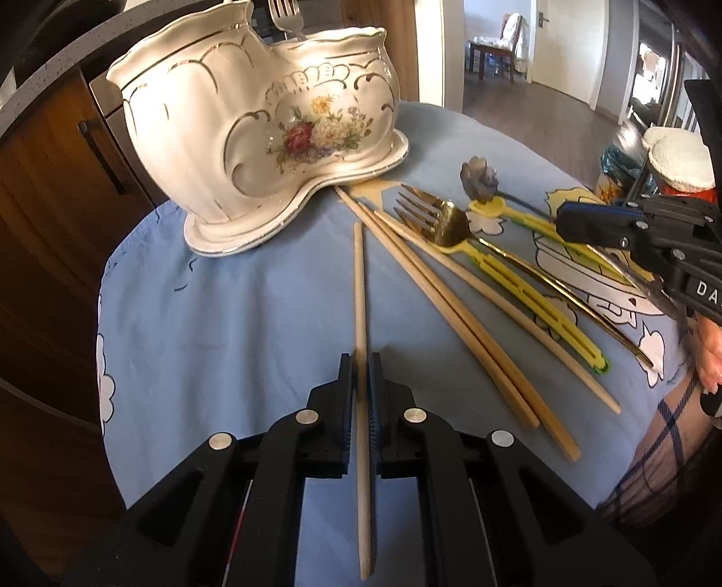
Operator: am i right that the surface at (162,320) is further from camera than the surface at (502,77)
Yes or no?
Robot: No.
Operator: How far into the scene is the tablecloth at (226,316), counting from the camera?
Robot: 14.7 cm.
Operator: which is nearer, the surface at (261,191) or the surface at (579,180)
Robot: The surface at (261,191).
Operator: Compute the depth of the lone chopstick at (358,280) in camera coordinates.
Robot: 15.2 cm.
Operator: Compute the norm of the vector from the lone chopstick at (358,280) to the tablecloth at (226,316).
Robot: 7.9 cm.
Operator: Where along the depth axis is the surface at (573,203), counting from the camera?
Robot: 10.8 cm.
